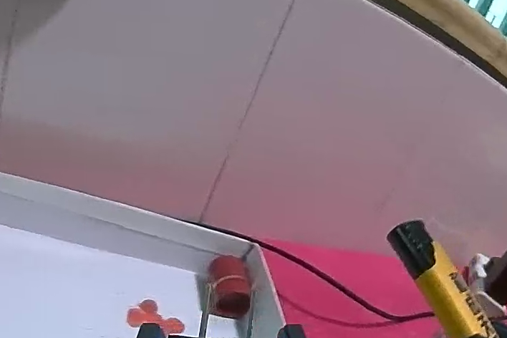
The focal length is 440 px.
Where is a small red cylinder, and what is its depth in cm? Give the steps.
Location: (230, 289)
Edges: (229, 256), (229, 317)
Span in the image = 317 − 256 = 61 px
True span ≈ 4.7 cm
Distance from the camera = focal length × true span / span in the image = 440 × 4.7 / 61 = 33.9 cm
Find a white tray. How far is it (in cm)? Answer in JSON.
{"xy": [3, 289], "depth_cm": 26.2}
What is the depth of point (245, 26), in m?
0.31
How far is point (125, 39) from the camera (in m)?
0.29
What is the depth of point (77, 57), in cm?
29.3
